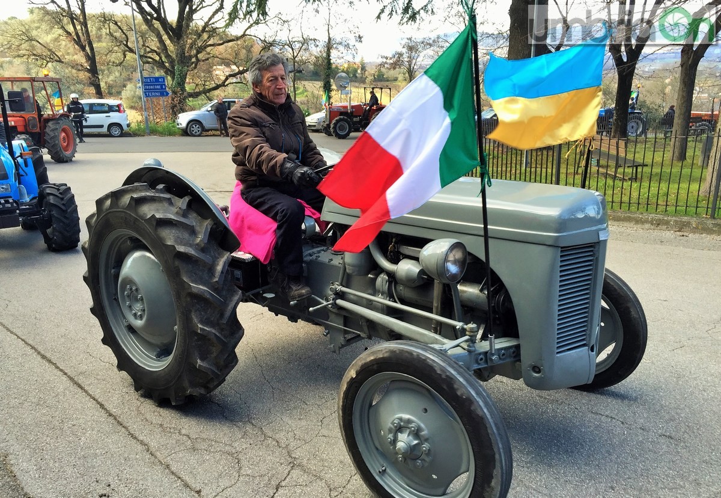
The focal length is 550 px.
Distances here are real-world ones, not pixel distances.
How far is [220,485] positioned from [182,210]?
1571 millimetres

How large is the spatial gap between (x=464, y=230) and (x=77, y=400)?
2.64 metres

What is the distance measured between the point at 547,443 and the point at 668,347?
169 cm

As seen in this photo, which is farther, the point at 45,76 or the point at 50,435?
the point at 45,76

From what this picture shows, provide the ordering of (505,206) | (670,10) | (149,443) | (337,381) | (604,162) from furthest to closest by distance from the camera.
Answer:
1. (604,162)
2. (670,10)
3. (337,381)
4. (149,443)
5. (505,206)

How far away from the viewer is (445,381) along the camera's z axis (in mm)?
2207

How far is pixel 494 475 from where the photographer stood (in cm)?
211

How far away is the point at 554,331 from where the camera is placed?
254cm

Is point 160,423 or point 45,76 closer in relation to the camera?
point 160,423

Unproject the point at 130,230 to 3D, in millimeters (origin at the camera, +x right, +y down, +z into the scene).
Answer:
(-1413, -113, 3396)

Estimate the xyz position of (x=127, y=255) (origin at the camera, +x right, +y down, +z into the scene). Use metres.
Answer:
(-1.55, 0.04, 3.68)

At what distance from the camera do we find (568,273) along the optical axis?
8.29ft

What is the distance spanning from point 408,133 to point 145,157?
18.0 meters

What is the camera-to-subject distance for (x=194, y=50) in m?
36.3

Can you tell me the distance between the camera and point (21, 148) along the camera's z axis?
7.72 meters

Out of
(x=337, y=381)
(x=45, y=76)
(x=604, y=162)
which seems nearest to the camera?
(x=337, y=381)

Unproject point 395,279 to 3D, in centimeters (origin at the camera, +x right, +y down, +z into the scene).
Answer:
(19, 17, 304)

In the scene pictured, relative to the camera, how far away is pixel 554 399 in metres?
3.44

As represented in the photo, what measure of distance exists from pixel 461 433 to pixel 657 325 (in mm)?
2972

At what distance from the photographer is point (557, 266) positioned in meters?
2.45

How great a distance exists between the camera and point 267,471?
280cm

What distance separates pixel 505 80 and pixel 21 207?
6.39 meters

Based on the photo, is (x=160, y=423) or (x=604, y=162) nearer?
(x=160, y=423)
